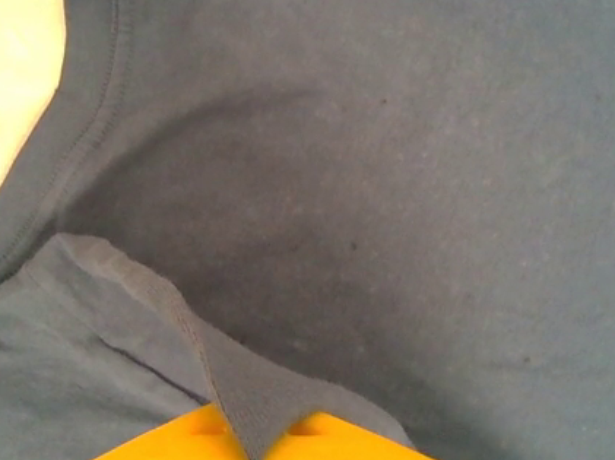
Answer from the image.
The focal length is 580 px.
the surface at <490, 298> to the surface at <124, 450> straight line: 21 cm
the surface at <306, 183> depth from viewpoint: 23 cm
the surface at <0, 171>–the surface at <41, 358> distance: 7 cm
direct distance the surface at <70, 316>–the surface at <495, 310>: 17 cm
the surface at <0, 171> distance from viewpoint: 21 cm
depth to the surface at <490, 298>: 25 cm
